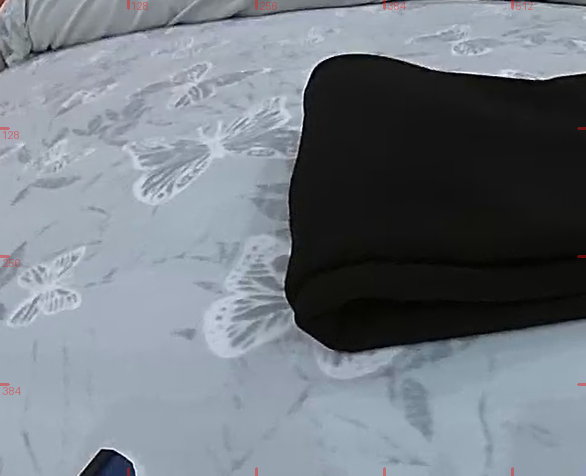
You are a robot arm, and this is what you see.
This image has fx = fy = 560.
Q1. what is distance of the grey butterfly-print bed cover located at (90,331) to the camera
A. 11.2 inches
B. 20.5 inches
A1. A.

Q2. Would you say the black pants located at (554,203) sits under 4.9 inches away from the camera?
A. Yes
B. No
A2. B.

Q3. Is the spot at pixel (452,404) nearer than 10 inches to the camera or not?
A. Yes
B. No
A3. A.

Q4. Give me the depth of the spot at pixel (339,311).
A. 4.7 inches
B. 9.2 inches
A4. B.

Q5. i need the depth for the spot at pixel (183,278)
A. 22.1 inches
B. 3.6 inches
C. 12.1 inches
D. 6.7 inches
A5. C.

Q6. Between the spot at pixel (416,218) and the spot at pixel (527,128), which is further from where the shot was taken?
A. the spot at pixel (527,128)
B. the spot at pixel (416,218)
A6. A.

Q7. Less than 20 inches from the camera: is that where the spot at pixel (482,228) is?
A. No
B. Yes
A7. B.

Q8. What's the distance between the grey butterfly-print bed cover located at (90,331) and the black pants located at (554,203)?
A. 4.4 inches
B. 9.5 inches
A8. B.

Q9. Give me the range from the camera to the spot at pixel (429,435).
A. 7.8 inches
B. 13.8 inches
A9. A.

